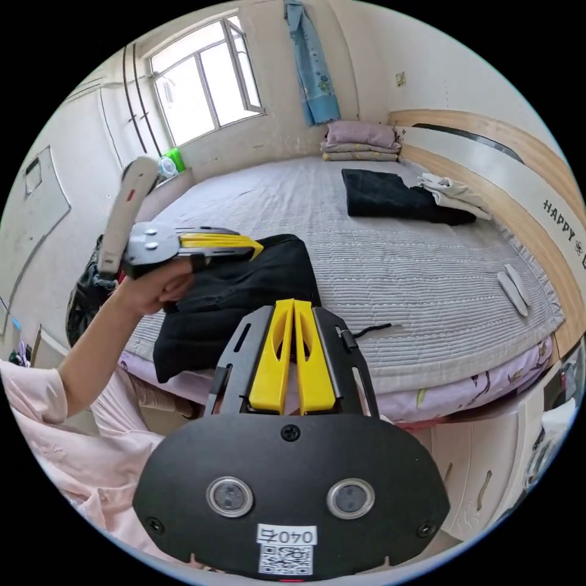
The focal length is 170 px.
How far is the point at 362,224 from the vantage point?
607 millimetres

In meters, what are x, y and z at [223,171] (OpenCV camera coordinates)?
(-1.114, -1.994, 2.095)

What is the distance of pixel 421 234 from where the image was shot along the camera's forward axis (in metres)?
0.527

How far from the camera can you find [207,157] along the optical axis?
191.5 centimetres

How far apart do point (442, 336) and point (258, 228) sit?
764 millimetres

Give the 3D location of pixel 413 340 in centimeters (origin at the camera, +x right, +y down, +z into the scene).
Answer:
(26.5, 9.1, 32.5)

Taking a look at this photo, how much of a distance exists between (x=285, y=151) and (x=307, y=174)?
4.061 feet

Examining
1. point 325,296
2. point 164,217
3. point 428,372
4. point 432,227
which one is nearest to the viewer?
point 428,372

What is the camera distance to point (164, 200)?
1681 millimetres

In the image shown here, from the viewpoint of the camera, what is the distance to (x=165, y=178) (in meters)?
1.687

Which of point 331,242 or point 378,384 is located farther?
point 331,242

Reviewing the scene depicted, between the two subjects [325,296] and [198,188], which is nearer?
[325,296]

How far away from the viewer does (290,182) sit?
1104 millimetres

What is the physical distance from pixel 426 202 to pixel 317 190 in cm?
62.4

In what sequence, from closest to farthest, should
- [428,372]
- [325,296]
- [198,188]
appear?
[428,372] < [325,296] < [198,188]

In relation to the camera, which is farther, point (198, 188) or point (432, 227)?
point (198, 188)

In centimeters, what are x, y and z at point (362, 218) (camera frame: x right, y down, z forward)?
(27.9, -33.7, 63.3)

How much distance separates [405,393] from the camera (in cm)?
27.0

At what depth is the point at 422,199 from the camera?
548mm

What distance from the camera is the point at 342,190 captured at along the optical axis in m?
0.864

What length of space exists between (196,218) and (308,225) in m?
0.875

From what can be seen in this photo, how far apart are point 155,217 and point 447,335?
273.7 centimetres

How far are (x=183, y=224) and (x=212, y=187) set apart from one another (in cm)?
99.3
